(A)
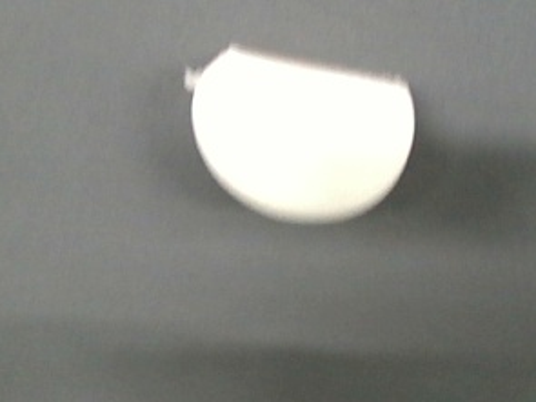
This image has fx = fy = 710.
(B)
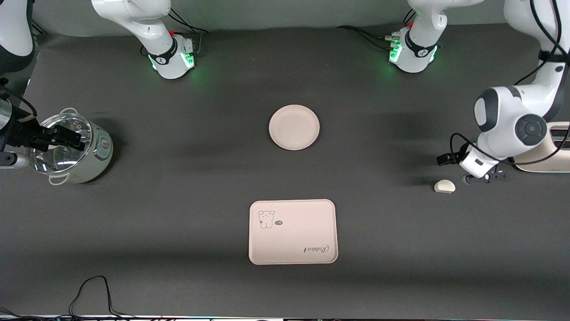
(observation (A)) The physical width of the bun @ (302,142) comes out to 63mm.
